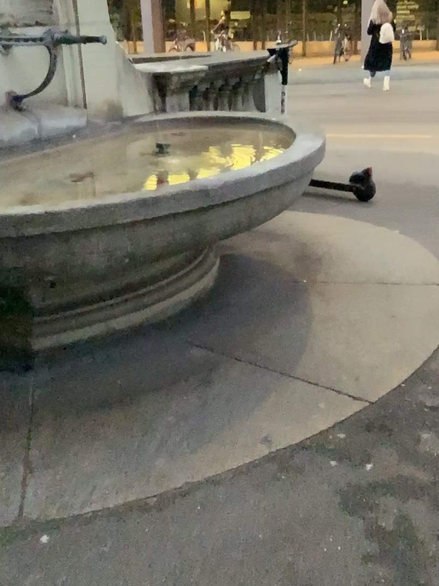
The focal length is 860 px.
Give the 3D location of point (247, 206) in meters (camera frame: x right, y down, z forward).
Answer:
(0.13, -0.39, 3.85)

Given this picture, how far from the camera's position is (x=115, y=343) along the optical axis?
393 cm

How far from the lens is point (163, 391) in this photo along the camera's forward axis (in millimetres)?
3428

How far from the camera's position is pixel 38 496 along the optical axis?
2.73 metres

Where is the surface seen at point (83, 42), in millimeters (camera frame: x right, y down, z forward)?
(-766, -1413, 4881)

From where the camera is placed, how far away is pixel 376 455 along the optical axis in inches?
114

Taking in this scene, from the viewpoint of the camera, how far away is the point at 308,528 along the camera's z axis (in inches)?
98.3

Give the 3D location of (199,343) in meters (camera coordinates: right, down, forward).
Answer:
(-0.09, 0.23, 3.89)

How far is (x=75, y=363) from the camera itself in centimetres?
373

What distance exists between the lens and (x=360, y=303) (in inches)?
169

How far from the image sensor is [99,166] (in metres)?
4.40

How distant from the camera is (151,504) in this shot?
2.66 meters
